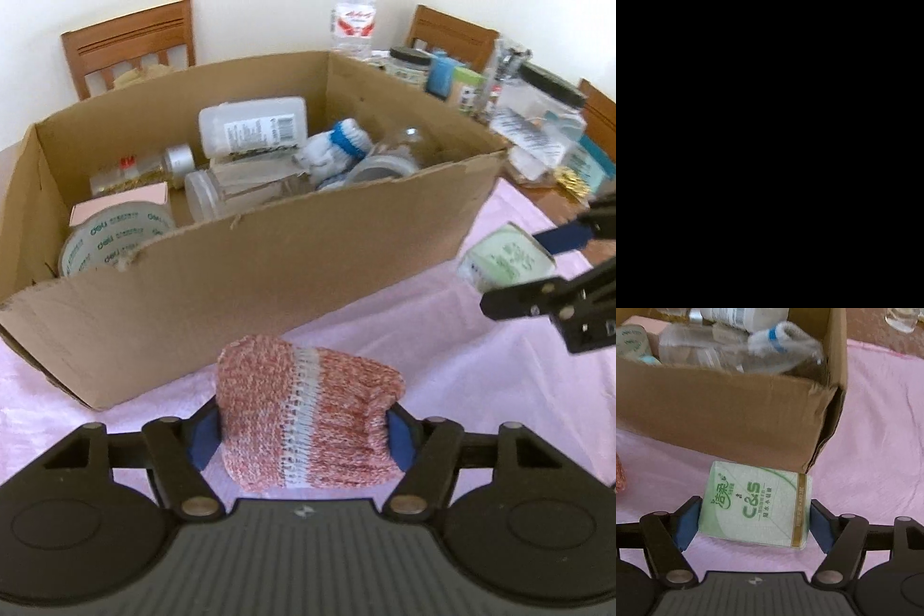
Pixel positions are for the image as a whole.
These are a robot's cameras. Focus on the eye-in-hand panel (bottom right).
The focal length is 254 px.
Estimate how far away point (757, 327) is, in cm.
23.5
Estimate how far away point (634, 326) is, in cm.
26.3
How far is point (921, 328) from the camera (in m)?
0.375
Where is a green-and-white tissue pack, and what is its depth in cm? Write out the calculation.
Pixel: (757, 505)
Edge pixels: (703, 497), (808, 513)
Size in pixels = sqrt((808 - 703)^2 + (513 - 497)^2) = 106 px
True size ≈ 5.3 cm
Distance from the camera = focal length * true size / size in pixels = 254 * 5.3 / 106 = 12.7 cm
